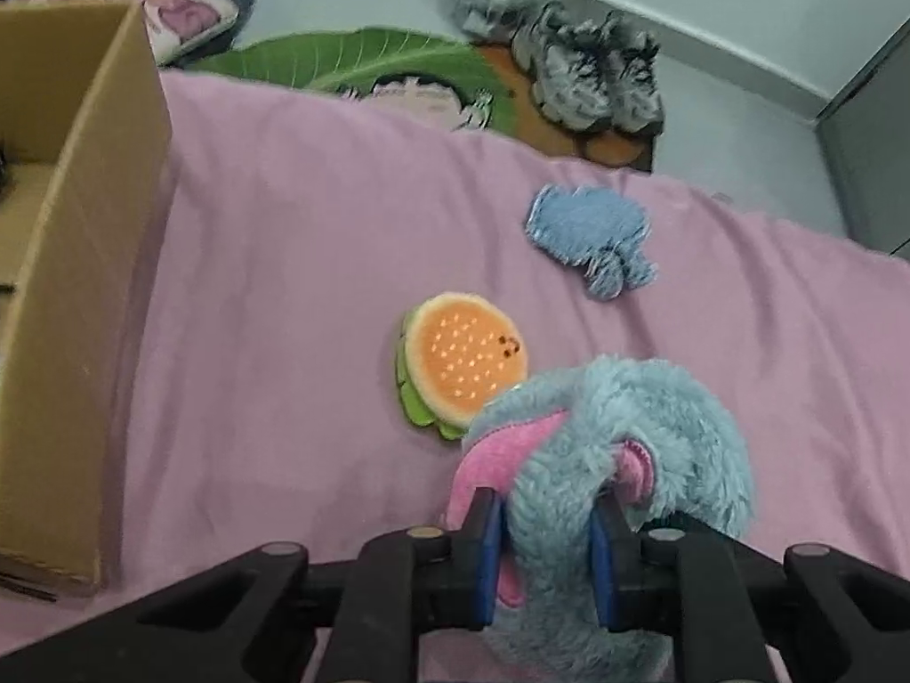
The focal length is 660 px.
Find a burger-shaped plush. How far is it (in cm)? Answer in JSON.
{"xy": [462, 364], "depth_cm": 25.7}
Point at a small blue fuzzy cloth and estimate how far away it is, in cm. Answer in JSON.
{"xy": [595, 239], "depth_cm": 31.1}
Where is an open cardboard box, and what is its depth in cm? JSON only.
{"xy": [84, 253], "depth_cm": 16.6}
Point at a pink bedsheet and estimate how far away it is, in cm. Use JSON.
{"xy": [288, 253], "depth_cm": 27.4}
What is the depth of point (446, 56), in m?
1.02
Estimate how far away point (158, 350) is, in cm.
23.3
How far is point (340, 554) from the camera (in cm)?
22.5
